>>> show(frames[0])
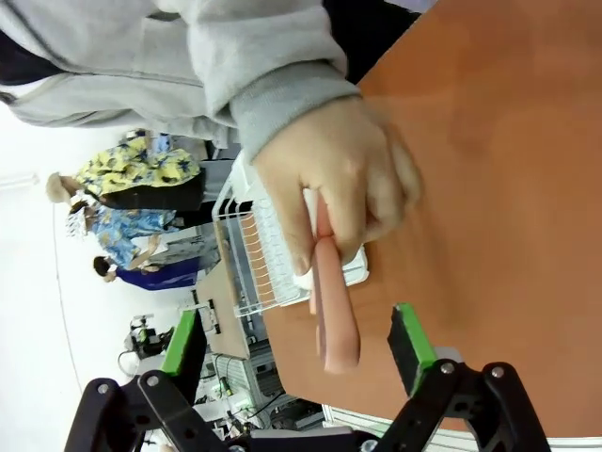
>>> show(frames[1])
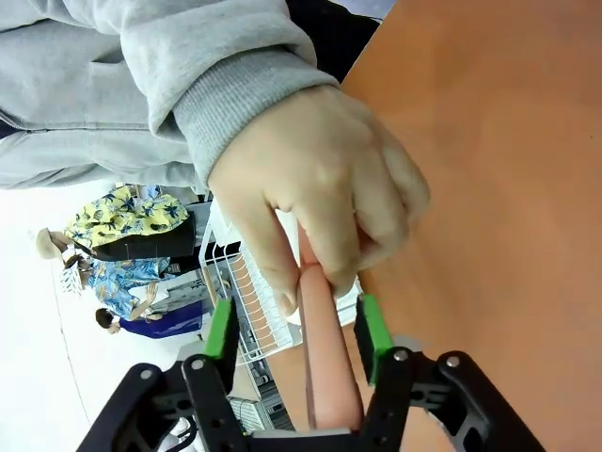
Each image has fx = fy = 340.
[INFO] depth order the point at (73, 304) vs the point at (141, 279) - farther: the point at (73, 304)
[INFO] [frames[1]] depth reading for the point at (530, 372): 1 foot
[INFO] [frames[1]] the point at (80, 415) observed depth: 14 feet
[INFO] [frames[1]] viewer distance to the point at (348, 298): 2 feet
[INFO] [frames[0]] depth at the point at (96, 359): 14 feet
